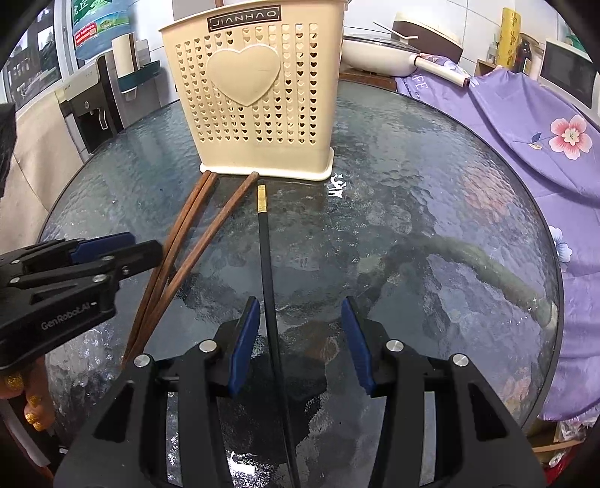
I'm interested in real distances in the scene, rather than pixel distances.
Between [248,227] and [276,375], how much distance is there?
107mm

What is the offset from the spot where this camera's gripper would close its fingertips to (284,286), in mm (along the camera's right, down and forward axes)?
(-10, -9, 13)

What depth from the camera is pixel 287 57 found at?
11.8cm

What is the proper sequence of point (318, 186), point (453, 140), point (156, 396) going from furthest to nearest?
point (453, 140) > point (318, 186) > point (156, 396)

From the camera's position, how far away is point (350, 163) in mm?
224

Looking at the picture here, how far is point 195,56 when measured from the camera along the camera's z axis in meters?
0.118

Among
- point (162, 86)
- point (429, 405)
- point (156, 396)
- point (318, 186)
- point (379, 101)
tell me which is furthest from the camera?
point (162, 86)

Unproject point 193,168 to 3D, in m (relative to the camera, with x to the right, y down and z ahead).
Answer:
(-0.117, -0.082, 0.227)

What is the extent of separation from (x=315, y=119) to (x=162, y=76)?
983mm

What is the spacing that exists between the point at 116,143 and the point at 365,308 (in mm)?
497

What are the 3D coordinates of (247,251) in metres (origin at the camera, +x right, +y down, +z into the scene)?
(-0.036, 0.006, 0.157)

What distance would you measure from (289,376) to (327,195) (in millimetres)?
142

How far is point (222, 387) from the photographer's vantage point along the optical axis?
0.200 ft

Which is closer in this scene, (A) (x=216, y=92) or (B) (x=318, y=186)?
(A) (x=216, y=92)

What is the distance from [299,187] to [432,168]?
0.531 feet

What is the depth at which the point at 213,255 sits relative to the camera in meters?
0.156

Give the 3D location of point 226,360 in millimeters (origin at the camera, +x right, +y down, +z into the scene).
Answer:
(-26, 42, 71)

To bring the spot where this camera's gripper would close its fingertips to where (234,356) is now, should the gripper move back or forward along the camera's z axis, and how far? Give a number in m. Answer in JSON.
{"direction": "back", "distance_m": 0.056}

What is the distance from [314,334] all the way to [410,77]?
0.790 metres

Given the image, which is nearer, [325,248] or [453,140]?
[325,248]

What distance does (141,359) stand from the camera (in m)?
0.062

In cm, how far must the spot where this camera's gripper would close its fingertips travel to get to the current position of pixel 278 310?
1.4

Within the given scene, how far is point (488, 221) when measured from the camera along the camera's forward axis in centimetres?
17.7

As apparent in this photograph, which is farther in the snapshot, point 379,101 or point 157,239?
point 379,101

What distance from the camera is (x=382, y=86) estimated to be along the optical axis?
0.557 metres

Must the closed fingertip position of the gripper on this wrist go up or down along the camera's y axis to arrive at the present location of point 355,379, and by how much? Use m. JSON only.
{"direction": "down", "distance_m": 0.037}

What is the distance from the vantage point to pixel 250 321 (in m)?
0.098
